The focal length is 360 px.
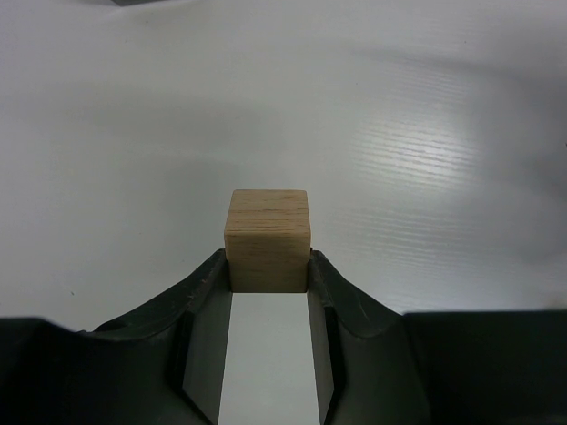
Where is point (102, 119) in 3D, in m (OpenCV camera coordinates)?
(-0.141, -0.072, 0.277)

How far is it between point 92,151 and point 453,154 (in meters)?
0.28

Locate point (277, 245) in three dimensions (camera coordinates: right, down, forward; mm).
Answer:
(-2, 12, 126)

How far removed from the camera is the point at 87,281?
0.995ft

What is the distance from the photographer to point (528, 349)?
0.104 feet

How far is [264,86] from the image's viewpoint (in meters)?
0.26

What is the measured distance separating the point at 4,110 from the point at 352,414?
1.131ft

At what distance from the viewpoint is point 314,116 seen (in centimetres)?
25.9

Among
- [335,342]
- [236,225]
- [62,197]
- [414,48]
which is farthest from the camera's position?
[62,197]

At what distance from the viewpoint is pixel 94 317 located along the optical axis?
1.012ft

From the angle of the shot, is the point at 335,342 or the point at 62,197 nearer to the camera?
the point at 335,342

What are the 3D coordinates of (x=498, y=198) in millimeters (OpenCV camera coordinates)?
(155, -10, 254)

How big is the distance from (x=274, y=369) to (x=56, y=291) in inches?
7.87

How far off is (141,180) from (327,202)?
5.79 inches

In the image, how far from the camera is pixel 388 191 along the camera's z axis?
0.861 feet

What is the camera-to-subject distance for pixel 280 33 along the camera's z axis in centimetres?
25.1

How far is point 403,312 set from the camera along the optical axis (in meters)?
0.28

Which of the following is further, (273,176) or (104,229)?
(104,229)

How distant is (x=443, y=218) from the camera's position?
26.1cm

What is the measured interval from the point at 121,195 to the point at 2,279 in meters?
0.14

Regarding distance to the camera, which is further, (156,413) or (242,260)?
(242,260)

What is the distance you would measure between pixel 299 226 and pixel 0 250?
0.31 meters

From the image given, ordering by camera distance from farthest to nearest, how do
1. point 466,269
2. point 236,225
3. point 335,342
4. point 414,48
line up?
1. point 466,269
2. point 414,48
3. point 236,225
4. point 335,342
